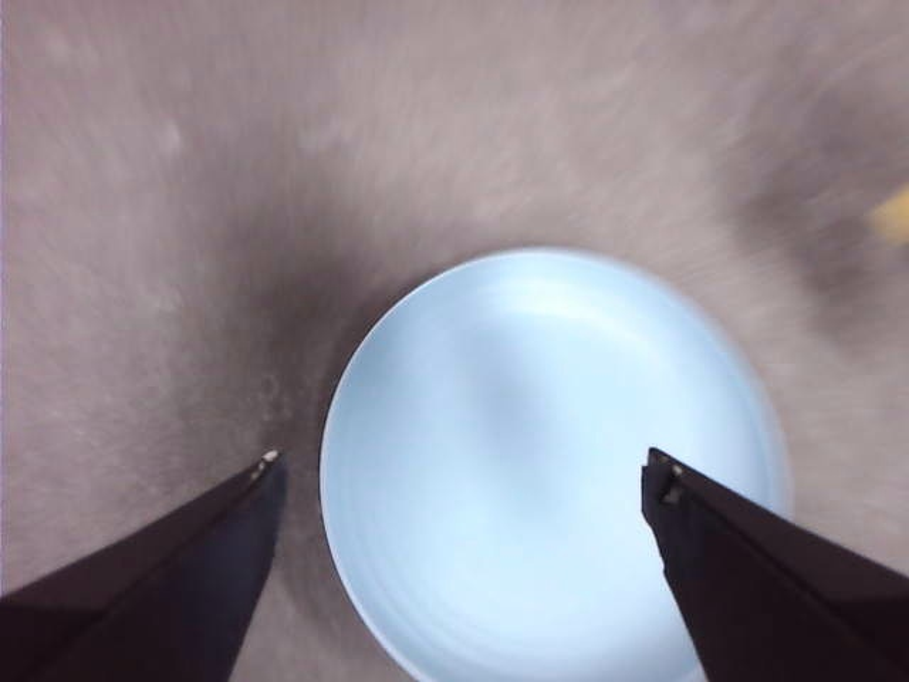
Give the straight-line distance between the plate seen at x=547, y=471 and the tool tip.
Answer:
About 6.3 inches straight-line.
